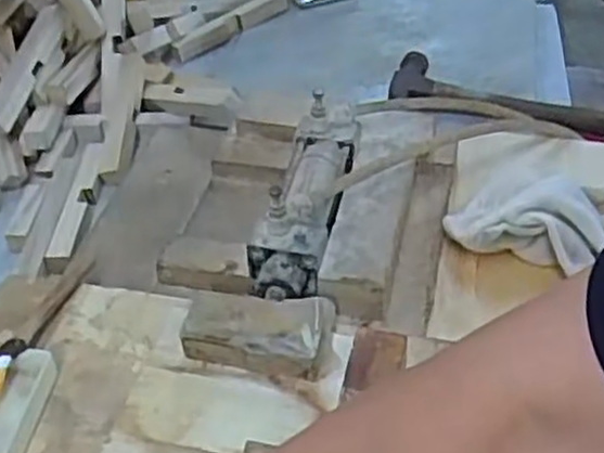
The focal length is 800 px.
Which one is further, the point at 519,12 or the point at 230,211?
the point at 519,12

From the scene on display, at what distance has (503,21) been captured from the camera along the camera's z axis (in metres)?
0.840

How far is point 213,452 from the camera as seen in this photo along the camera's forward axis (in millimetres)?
422

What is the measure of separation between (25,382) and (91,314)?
2.30 inches

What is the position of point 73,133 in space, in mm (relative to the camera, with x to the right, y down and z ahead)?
(-199, -81, 696)

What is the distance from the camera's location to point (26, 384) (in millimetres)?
459

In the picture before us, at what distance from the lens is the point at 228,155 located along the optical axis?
1.983 feet

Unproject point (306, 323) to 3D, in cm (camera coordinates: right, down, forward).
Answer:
(0.3, 5.5, 45.5)

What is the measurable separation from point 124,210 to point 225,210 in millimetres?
76

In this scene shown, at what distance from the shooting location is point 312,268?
492mm

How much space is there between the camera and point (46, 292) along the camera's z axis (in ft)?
1.692

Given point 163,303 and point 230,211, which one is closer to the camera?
point 163,303

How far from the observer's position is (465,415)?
0.291 metres

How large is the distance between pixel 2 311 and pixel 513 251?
334 mm

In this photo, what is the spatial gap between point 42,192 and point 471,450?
43.6cm

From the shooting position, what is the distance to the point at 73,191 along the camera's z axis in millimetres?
638

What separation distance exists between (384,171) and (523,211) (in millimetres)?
95

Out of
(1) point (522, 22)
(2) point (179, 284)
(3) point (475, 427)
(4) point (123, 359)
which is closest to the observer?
(3) point (475, 427)

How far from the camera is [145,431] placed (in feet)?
1.420

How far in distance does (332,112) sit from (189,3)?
0.346 m

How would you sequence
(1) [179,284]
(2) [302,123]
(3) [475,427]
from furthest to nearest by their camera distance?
(2) [302,123] > (1) [179,284] > (3) [475,427]

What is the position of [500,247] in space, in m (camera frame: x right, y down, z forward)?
(0.133, 0.014, 0.539)
